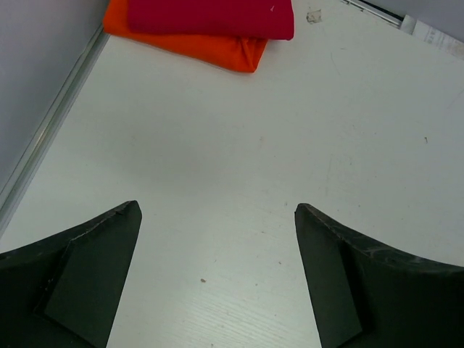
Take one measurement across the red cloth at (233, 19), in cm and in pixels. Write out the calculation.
Actual size ≈ 22.6 cm
Edges: (127, 19), (293, 19)
Apparent size = 293 - 127 = 166 px
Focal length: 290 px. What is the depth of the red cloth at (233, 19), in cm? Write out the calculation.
Distance from the camera = focal length × actual size / apparent size = 290 × 22.6 / 166 = 39.5 cm
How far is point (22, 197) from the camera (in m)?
0.357
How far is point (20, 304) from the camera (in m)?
0.066
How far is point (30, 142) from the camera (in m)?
0.380
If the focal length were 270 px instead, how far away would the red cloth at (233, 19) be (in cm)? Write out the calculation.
Distance from the camera = focal length × actual size / apparent size = 270 × 22.6 / 166 = 36.8 cm
